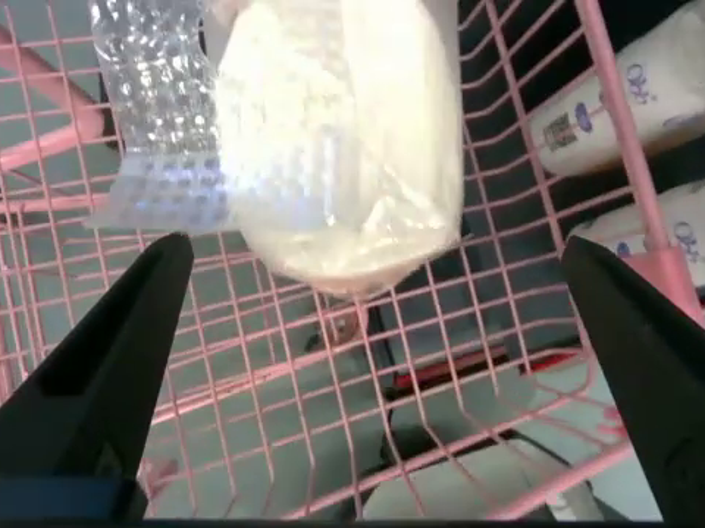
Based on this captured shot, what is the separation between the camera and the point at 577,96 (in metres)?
0.380

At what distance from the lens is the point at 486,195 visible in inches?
17.46

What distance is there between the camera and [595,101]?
0.362 m

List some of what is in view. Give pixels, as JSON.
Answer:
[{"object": "roll pack", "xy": [338, 132]}]

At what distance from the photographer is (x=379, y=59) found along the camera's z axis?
0.120m

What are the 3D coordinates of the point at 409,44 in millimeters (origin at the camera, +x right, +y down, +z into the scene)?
(14, -54, 119)

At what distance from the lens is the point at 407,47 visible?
0.119m

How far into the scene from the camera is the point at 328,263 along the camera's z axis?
12.5 cm

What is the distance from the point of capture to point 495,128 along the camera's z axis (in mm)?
456

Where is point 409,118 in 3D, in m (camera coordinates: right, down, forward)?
(0.014, -0.036, 0.119)

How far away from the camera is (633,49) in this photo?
0.326 metres
